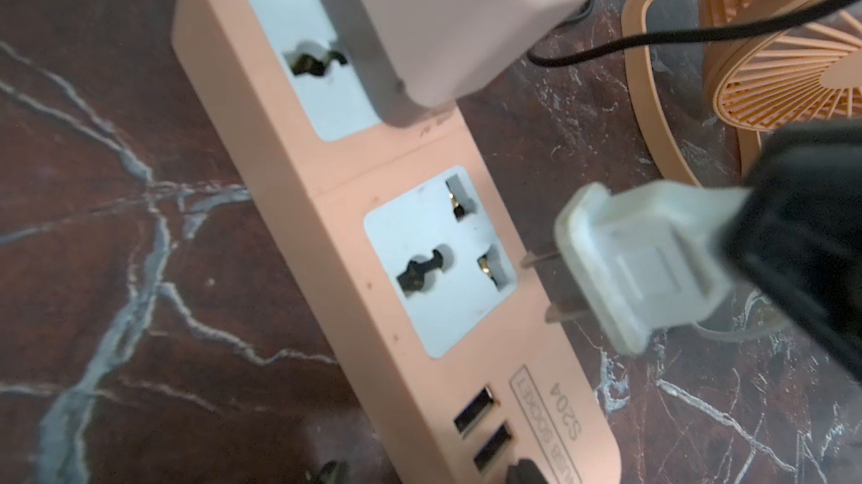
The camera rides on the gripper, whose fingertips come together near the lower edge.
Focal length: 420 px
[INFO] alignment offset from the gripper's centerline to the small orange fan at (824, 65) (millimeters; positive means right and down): (189, -67)
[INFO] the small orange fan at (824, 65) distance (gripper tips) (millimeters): 250
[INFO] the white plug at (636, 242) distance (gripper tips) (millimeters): 66
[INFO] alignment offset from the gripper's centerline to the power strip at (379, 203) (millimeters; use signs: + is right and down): (-10, -53)
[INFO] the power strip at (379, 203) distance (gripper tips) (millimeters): 59
